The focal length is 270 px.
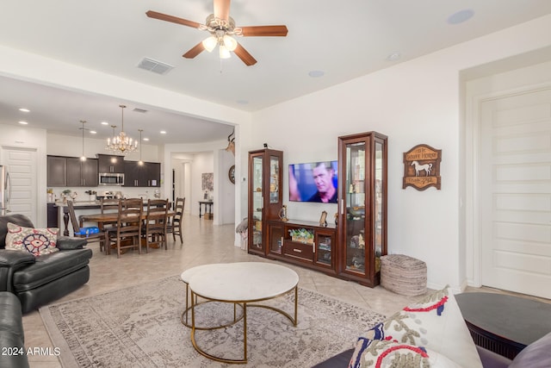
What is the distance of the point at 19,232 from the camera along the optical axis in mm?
3215

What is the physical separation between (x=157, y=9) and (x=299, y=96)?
9.40ft

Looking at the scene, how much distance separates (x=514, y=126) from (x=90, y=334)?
198 inches

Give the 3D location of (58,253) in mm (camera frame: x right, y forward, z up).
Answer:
(-2577, 3238, -827)

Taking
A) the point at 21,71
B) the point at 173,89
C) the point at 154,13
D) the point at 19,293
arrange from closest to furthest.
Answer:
the point at 154,13
the point at 19,293
the point at 21,71
the point at 173,89

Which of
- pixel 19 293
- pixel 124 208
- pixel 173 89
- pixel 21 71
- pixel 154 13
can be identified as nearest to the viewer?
pixel 154 13

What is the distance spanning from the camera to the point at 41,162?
739 cm

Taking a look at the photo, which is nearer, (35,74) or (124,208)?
(35,74)

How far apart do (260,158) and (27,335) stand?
379cm

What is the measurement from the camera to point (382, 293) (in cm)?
333

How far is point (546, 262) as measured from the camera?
3.10 meters

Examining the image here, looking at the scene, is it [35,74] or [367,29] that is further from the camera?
[35,74]

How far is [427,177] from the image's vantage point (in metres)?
3.42

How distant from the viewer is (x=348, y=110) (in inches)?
168

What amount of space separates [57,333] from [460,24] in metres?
4.82

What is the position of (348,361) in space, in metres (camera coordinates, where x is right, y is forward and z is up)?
(0.34, 1.29, -0.84)

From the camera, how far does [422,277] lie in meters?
3.28

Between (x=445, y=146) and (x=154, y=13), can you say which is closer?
(x=154, y=13)

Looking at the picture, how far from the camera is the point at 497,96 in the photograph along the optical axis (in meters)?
3.41

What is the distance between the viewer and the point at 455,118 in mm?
3242

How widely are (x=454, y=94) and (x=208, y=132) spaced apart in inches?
243

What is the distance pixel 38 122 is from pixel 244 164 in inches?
213

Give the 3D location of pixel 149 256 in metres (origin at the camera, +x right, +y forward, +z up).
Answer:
(-2.34, 5.07, -1.34)
